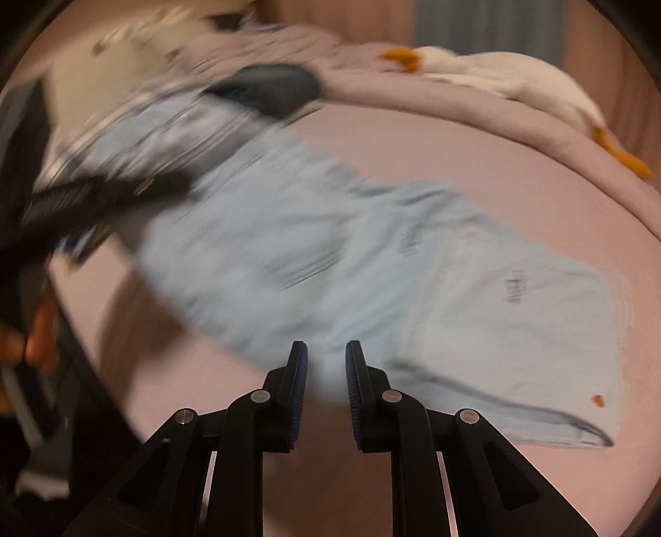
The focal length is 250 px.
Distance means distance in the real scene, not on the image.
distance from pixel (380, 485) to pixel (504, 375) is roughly 0.091 metres
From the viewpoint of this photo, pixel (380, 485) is 0.093 metres away.
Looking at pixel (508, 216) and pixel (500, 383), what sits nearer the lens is pixel (500, 383).
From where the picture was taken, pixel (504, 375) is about 0.116 metres away.
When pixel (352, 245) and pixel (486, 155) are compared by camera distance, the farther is pixel (486, 155).
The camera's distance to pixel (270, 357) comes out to 0.141 metres.
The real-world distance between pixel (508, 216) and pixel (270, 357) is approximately 0.244 metres.
